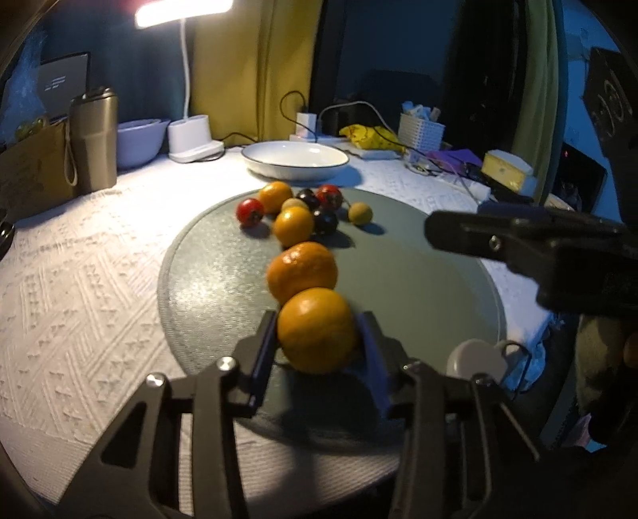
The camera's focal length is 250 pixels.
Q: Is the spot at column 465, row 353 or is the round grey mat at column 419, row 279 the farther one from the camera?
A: the round grey mat at column 419, row 279
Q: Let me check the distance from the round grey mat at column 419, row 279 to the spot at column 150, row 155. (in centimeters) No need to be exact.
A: 48 cm
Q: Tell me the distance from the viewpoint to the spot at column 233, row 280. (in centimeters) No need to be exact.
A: 17 cm
